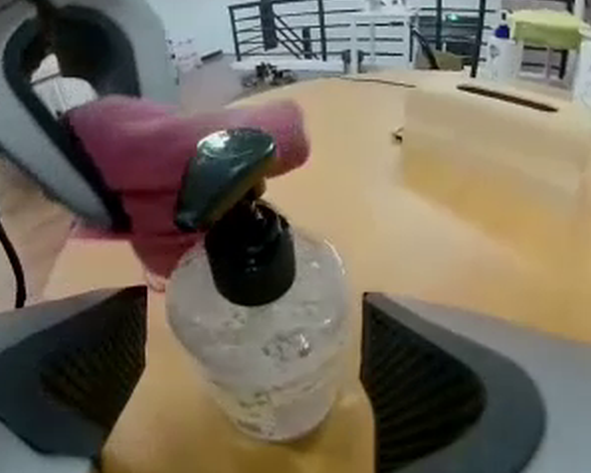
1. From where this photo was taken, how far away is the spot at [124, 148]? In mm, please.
About 89 mm
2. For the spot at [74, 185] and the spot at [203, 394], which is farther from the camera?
The spot at [203, 394]
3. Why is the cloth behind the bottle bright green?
The cloth just behind the bottle is pink, not green.
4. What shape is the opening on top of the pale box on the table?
It is a long, narrow slot.
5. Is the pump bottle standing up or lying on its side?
Standing upright
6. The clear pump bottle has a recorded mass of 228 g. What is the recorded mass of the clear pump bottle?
228 g
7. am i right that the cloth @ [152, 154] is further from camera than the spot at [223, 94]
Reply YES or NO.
NO
